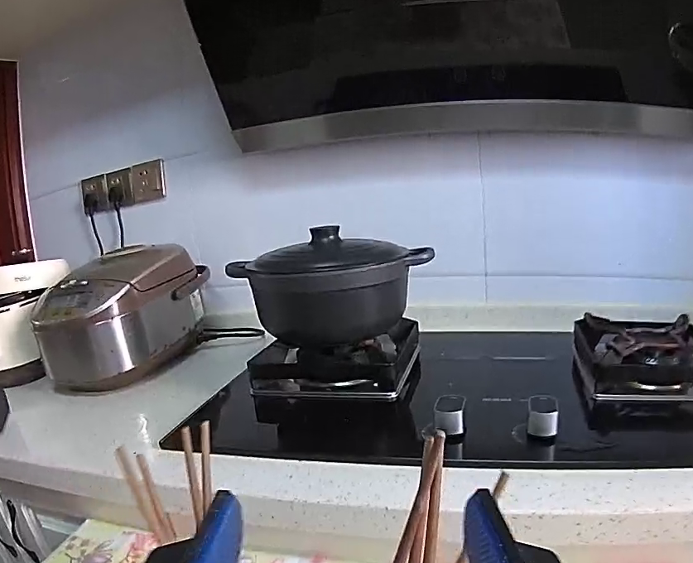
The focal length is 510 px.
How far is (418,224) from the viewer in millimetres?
982

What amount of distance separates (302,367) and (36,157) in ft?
3.480

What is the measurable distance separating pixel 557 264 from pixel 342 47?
552mm

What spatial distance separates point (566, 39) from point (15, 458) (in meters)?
1.030

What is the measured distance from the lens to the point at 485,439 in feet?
1.722

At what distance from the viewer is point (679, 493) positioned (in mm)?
374

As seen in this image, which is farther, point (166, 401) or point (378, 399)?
point (166, 401)

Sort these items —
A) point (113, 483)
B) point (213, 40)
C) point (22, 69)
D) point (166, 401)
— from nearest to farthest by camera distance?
point (113, 483) < point (166, 401) < point (213, 40) < point (22, 69)

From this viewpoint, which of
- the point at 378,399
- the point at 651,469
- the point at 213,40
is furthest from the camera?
the point at 213,40

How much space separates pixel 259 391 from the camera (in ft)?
2.299

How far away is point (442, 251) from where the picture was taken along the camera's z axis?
0.980m

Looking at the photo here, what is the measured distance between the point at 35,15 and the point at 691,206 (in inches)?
57.77

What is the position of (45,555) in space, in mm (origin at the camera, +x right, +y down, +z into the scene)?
(-514, 432, 658)

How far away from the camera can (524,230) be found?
0.930m

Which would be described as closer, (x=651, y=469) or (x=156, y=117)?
(x=651, y=469)

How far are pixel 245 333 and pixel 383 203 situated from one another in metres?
0.387

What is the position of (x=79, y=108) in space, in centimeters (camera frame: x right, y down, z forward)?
(-67.2, -47.3, 113.9)

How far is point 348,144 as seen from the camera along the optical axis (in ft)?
3.245

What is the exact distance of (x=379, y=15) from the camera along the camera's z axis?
2.408ft

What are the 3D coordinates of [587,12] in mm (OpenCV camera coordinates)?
(361, -435, 652)

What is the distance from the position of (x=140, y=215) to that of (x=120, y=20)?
0.511 m

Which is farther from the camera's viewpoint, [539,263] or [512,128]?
[539,263]

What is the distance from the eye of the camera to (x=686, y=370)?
54.8cm
